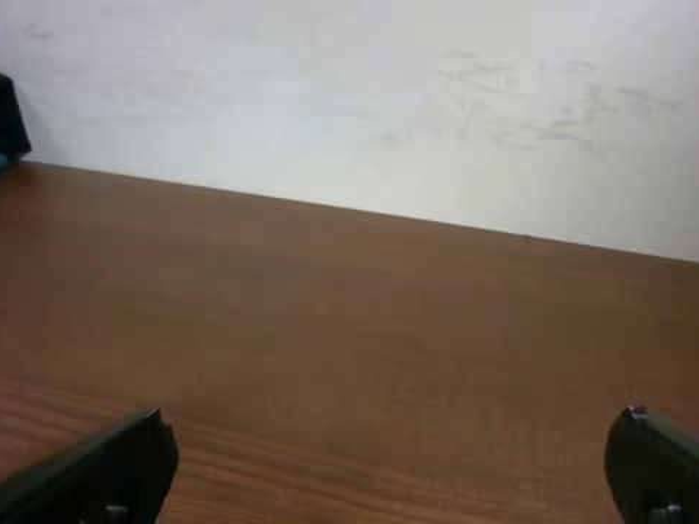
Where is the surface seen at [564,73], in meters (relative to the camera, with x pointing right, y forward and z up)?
(0.244, 0.515, 0.214)

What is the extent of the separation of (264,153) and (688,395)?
54.1cm

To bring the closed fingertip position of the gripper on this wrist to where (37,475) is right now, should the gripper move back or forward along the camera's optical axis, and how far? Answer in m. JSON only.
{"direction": "back", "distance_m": 0.027}

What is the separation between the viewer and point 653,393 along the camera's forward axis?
360 millimetres

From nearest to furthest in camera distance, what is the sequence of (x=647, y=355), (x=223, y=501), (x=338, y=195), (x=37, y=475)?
(x=37, y=475) < (x=223, y=501) < (x=647, y=355) < (x=338, y=195)

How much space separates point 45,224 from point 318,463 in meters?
0.431

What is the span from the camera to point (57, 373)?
1.126 ft

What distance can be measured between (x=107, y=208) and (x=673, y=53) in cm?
67.0

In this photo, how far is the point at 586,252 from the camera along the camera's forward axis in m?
0.579

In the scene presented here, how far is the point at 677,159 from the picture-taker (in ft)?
1.734

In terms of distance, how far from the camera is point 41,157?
0.723 m

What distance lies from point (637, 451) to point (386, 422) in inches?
9.95

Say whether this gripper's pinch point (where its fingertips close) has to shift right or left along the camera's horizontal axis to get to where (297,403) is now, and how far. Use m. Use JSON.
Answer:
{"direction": "left", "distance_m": 0.043}

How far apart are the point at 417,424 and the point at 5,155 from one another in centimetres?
68.9

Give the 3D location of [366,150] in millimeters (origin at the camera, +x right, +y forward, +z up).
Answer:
(23, 609, 144)

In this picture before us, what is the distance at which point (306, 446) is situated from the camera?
11.85 inches

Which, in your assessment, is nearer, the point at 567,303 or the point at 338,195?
the point at 567,303

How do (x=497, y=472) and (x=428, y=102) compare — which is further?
(x=428, y=102)

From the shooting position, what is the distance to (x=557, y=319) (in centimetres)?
44.4

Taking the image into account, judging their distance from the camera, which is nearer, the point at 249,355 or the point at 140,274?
the point at 249,355

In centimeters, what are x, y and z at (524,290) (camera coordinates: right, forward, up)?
(18.7, 49.0, -3.0)

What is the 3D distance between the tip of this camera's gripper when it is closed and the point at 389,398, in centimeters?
25.6

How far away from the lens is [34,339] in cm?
37.2

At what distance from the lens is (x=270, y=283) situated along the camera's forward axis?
18.38 inches

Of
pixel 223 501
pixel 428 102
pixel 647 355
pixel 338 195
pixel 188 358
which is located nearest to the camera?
pixel 223 501

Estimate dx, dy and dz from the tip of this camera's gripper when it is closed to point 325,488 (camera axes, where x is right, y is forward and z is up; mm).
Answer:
(-21, 181, -97)

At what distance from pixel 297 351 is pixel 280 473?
0.112m
